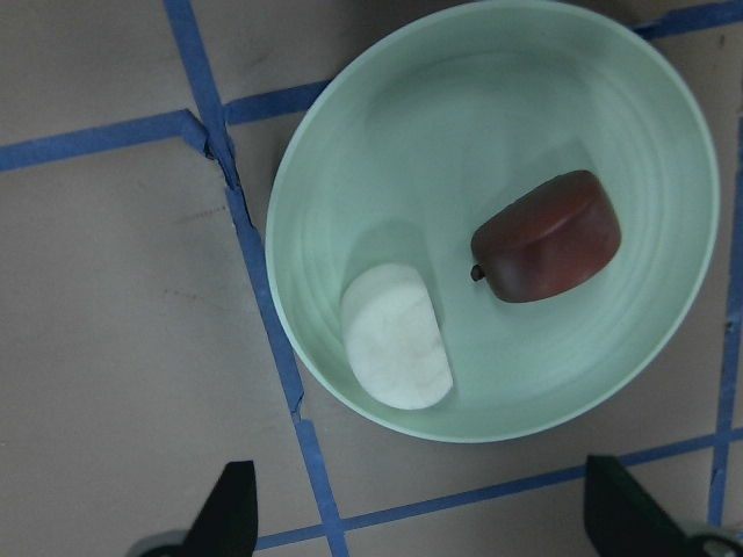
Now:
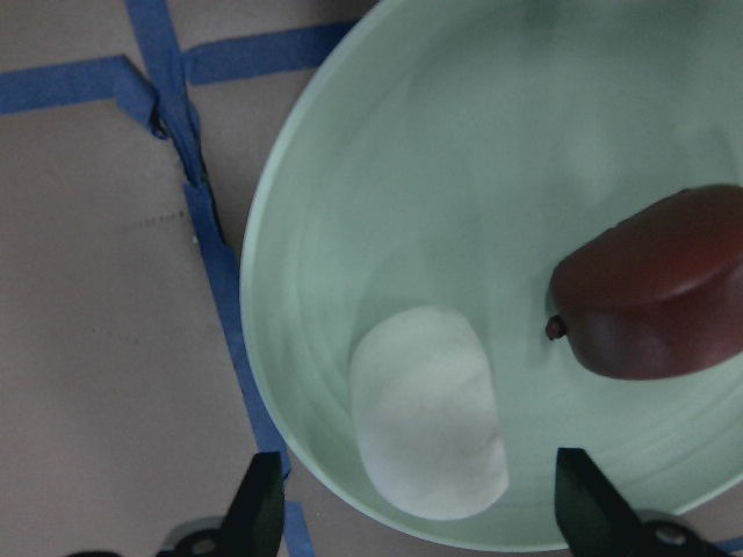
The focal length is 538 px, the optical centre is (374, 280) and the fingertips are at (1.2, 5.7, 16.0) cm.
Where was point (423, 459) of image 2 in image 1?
[389, 359]
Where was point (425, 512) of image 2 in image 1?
[395, 401]
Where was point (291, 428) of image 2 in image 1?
[301, 346]
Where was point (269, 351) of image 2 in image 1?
[285, 294]
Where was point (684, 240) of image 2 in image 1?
[548, 205]
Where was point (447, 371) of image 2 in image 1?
[400, 298]
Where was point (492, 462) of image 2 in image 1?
[438, 362]
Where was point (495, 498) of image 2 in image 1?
[444, 392]
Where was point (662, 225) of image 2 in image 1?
[538, 198]
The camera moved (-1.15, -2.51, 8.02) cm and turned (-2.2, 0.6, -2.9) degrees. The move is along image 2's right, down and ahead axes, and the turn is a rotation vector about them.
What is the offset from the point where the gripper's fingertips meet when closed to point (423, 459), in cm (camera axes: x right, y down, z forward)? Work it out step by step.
Same point in image 1: (389, 359)
Lens distortion: small
Corrected for the turn = (389, 359) rotated by (2.2, -0.6, 2.9) degrees = (380, 339)
Parallax in y = 339 - 459 = -120 px
Pixels from centre = 339 - 280 = 59 px
Depth = (focal length * move down - pixels from centre * move ahead) / parallax = (538 * (-2.51) - 59 * 8.02) / (-120) = (-1350.38 - 473.18) / (-120) = -1823.56 / (-120) = 15.2 cm
Right of the camera = (x - centre x) * depth / focal length = (423 - 374) * 15.2 / 538 = 1.4 cm
Down from the camera = (y - centre y) * depth / focal length = (459 - 280) * 15.2 / 538 = 5.1 cm
From the fingertips = (right, down, depth) - fingertips = (1.4, 5.1, 15.2) - (1.2, 5.7, 16.0) = (0.2, -0.6, -0.8) cm
Between the fingers? yes
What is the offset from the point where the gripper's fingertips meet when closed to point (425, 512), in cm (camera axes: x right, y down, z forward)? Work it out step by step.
Same point in image 1: (395, 401)
Lens distortion: small
Corrected for the turn = (395, 401) rotated by (2.2, -0.6, 2.9) degrees = (384, 380)
Parallax in y = 380 - 512 = -132 px
Pixels from centre = 380 - 280 = 100 px
Depth = (focal length * move down - pixels from centre * move ahead) / parallax = (538 * (-2.51) - 100 * 8.02) / (-132) = (-1350.38 - 802) / (-132) = -2152.38 / (-132) = 16.3 cm
Right of the camera = (x - centre x) * depth / focal length = (425 - 374) * 16.3 / 538 = 1.5 cm
Down from the camera = (y - centre y) * depth / focal length = (512 - 280) * 16.3 / 538 = 7.0 cm
From the fingertips = (right, down, depth) - fingertips = (1.5, 7.0, 16.3) - (1.2, 5.7, 16.0) = (0.3, 1.3, 0.3) cm
Between the fingers? maybe
